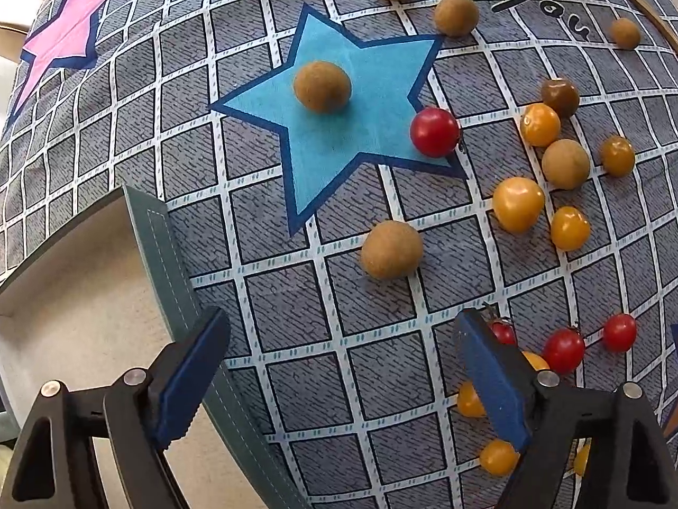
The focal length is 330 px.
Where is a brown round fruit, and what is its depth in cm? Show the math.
Pixel: (390, 253)
Opposite edges: (379, 279), (405, 223)
Apparent size = √((405 - 379)² + (279 - 223)²) = 62 px
Actual size ≈ 2.5 cm
Distance = focal length · actual size / apparent size = 330 · 2.5 / 62 = 13.3 cm
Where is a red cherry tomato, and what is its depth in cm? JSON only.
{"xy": [434, 129], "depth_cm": 13.5}
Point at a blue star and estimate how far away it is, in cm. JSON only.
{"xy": [323, 148], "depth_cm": 15.7}
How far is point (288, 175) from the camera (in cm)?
15.6
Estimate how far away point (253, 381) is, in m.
0.141
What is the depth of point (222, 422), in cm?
11.2
